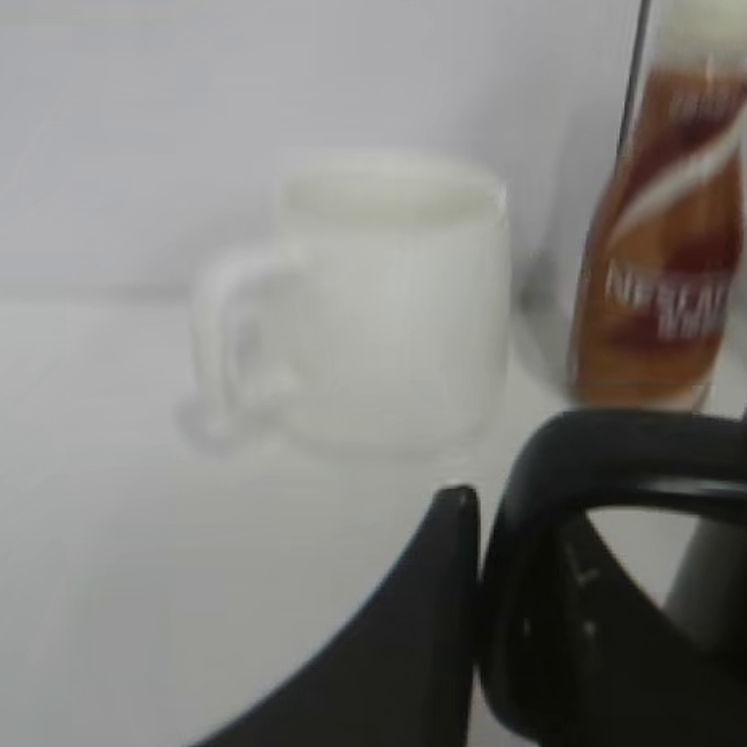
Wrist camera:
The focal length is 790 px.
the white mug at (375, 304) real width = 10.5 cm
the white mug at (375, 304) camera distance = 24.1 cm
